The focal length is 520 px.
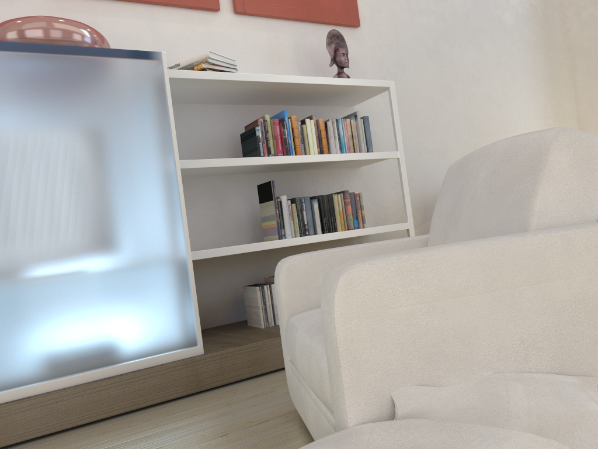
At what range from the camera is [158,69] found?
2.36 meters

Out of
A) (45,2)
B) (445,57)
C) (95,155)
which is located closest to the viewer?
(95,155)

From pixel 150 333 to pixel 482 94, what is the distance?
11.7 ft

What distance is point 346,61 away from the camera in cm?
337

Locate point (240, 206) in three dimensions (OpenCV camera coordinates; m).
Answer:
(-0.37, -0.11, 3.25)

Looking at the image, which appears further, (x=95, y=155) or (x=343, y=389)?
(x=95, y=155)

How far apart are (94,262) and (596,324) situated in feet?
5.95

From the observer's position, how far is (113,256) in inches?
86.4

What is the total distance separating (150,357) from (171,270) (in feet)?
1.25

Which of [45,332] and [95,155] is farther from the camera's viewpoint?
[95,155]

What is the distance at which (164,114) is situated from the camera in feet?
7.73

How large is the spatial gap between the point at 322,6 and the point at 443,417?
3.23 meters

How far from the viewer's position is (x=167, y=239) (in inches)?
91.2

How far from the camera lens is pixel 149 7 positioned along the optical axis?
3.06m

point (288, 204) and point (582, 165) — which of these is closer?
point (582, 165)

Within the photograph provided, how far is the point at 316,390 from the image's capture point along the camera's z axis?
1329 mm

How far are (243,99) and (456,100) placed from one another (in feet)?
6.67

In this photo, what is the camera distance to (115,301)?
2182 millimetres

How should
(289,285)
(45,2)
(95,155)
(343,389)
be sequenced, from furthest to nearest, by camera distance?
(45,2) → (95,155) → (289,285) → (343,389)

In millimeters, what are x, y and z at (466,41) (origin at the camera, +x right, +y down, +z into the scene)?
(1440, -1571, 4458)

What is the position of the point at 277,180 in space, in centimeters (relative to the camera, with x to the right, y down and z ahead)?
(-14, -29, 340)

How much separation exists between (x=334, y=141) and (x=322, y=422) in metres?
2.11

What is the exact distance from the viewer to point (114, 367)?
2.16m
